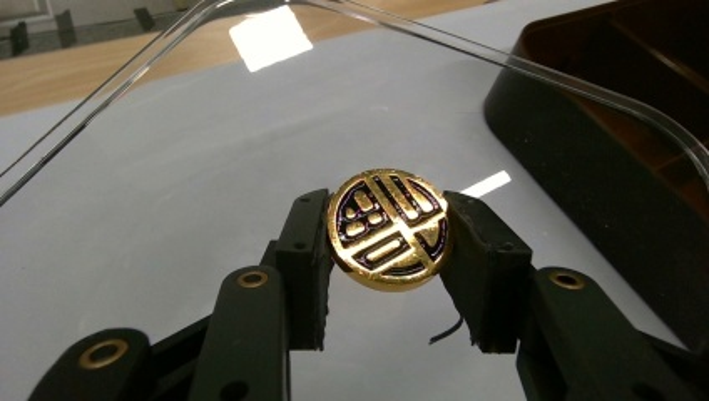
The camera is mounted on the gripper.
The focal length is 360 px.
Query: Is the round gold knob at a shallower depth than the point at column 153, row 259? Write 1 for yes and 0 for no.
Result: 1
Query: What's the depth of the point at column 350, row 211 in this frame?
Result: Roughly 9.7 centimeters from the viewpoint.
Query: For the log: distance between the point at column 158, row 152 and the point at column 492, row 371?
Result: I get 23.5 centimeters.
